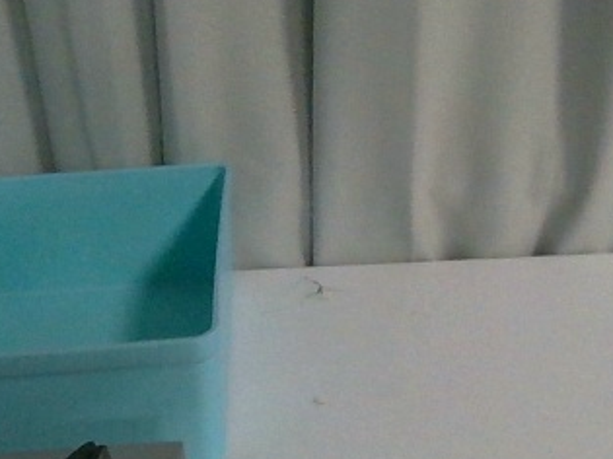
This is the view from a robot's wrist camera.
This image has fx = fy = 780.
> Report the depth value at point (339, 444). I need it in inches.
18.4 inches
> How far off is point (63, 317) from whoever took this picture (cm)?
59.6 centimeters
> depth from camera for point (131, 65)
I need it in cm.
56.0 centimeters
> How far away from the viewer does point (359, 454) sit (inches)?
18.1 inches
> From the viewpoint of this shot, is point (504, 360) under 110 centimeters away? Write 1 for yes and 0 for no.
1
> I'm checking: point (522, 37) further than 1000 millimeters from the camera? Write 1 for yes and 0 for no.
0
